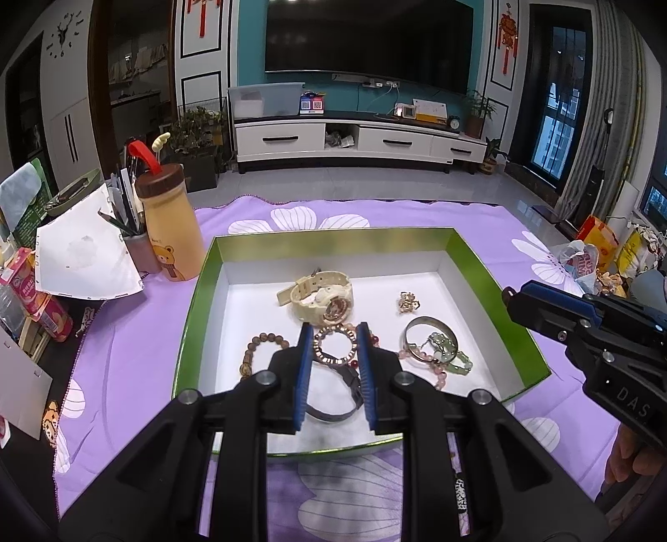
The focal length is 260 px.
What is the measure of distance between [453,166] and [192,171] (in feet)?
7.107

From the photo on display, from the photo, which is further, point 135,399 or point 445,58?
point 445,58

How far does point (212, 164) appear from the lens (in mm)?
1395

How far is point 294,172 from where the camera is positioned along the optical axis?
1.685 metres

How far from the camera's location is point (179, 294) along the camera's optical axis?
27.4 cm

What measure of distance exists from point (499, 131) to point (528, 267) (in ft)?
8.252

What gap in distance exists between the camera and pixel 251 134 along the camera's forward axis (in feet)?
4.794

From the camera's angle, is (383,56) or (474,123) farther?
(474,123)

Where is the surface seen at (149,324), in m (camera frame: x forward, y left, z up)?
(0.234, 0.213, -0.070)

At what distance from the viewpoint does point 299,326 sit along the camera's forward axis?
25.5 cm

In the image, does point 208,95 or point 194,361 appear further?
point 208,95

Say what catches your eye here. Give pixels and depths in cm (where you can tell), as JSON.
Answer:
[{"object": "gold charm", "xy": [407, 301], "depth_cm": 26.9}, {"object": "pen cup", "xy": [140, 246], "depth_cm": 26.2}, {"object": "black watch", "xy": [334, 375], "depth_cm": 21.5}, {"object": "white paper", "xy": [84, 261]}, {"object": "silver bangle", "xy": [430, 334]}, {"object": "cream watch", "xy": [323, 294], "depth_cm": 23.7}]

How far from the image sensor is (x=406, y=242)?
286mm

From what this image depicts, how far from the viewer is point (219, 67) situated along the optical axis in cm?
130.7

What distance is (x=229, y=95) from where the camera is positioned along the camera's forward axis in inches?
50.08

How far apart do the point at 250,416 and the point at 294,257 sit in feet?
0.728

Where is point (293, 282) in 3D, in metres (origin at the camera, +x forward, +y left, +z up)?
(0.297, 0.046, -0.022)

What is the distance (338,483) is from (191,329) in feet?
0.537
